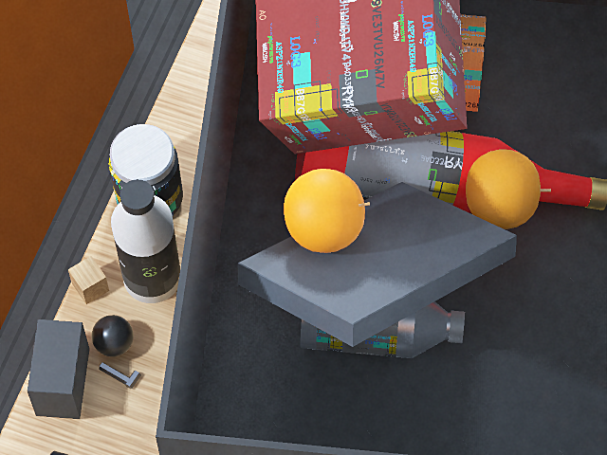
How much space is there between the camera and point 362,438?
1938 mm

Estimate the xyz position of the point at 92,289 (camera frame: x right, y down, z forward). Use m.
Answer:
(-0.202, 0.059, 1.986)

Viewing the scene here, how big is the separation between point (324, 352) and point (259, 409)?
8.5 cm

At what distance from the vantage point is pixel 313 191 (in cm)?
181.3

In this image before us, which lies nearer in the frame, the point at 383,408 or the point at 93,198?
the point at 383,408

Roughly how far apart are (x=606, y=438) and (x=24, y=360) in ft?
3.911

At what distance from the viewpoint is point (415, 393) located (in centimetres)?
195.7

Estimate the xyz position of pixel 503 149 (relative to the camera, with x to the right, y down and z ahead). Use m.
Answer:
(0.192, -0.075, 1.991)

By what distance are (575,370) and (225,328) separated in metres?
0.335

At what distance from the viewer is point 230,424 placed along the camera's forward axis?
6.383 ft

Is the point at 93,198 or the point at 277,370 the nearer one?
the point at 277,370

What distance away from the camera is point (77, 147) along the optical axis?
9.895 feet

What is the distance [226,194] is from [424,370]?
0.268 m

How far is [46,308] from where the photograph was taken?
2.952 metres

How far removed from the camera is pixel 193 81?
83.19 inches

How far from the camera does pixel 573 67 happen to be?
6.926 ft

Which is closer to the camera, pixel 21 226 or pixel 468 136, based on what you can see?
pixel 468 136
